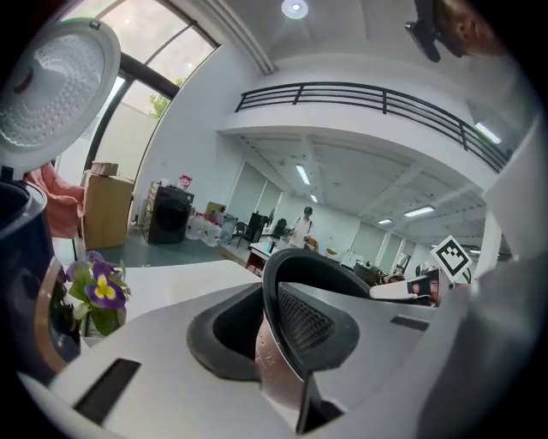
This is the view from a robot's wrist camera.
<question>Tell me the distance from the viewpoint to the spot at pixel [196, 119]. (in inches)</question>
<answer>Close to 81.7 in.</answer>
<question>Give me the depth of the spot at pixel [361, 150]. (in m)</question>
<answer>The spot at pixel [361, 150] sits about 1.916 m away.</answer>
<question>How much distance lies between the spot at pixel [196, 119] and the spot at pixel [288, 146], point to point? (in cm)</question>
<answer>It comes to 213.8 cm.</answer>
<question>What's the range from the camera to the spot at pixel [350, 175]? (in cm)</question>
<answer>293.2 cm, roughly.</answer>
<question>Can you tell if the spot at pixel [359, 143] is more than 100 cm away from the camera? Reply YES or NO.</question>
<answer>YES</answer>
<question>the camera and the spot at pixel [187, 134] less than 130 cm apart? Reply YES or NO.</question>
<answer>NO</answer>
